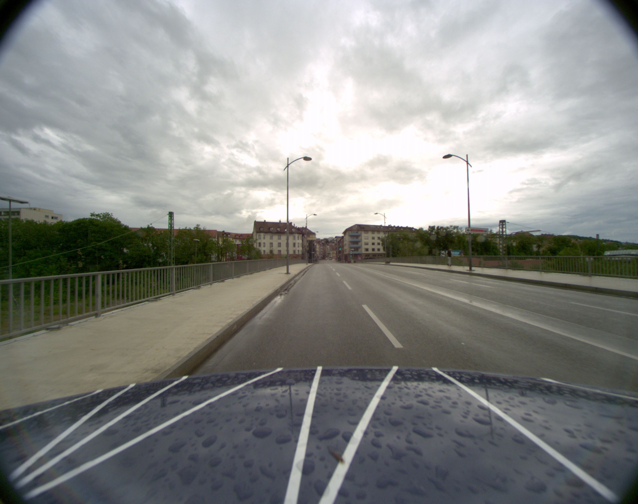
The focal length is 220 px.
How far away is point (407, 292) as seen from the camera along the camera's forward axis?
28.9ft

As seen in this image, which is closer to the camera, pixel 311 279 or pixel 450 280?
pixel 450 280

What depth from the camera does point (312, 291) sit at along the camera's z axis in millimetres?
9981

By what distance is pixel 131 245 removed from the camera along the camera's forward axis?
55145 millimetres

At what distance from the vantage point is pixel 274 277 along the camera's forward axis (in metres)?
14.6

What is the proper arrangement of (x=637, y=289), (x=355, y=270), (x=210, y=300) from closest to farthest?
(x=210, y=300), (x=637, y=289), (x=355, y=270)

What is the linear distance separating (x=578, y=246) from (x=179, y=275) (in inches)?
2287

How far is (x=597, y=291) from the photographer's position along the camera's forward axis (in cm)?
829

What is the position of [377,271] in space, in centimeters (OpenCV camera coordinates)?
(494, 146, 1914)

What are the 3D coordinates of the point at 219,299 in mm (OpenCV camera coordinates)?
(-3422, 1529, 7603)

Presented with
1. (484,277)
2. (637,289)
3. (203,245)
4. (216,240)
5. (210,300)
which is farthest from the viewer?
(216,240)

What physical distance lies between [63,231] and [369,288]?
7862 centimetres

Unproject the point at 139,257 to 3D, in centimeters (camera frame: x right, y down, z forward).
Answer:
(-4803, 81, 5946)

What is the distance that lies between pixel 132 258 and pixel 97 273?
8.30 m

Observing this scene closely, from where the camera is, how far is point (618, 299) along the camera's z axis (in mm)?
7682

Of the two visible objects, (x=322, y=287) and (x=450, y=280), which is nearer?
(x=322, y=287)

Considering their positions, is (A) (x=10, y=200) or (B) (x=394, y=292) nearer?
(B) (x=394, y=292)

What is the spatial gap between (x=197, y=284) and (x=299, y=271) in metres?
11.8

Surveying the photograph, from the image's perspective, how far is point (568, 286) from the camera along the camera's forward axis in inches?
366

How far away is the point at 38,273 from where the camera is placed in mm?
45937

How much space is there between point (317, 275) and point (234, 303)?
11001mm

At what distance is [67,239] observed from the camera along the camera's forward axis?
53025 millimetres

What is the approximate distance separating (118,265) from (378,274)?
7336 centimetres
